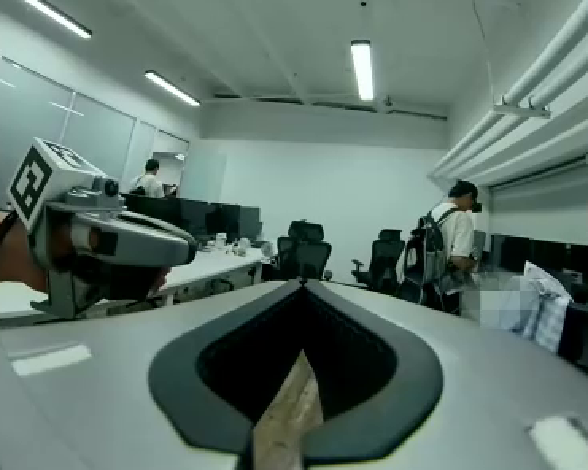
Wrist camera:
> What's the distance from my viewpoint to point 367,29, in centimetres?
200.6 centimetres
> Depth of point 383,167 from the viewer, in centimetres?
398.6 centimetres
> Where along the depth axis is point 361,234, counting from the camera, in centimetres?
413.8 centimetres
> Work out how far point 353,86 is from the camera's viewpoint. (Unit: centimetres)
346.7 centimetres
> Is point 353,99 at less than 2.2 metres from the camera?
No
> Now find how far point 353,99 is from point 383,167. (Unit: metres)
1.423 metres
